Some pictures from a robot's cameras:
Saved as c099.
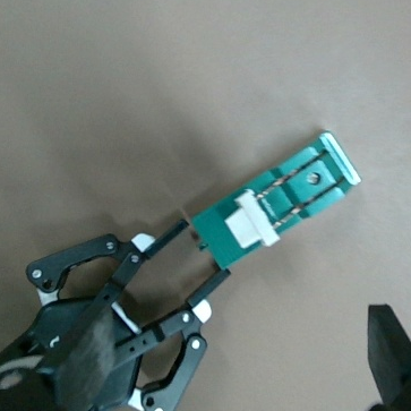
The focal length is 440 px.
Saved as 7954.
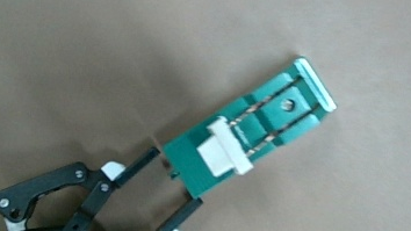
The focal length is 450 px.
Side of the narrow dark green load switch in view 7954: right.
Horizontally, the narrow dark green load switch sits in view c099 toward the right.
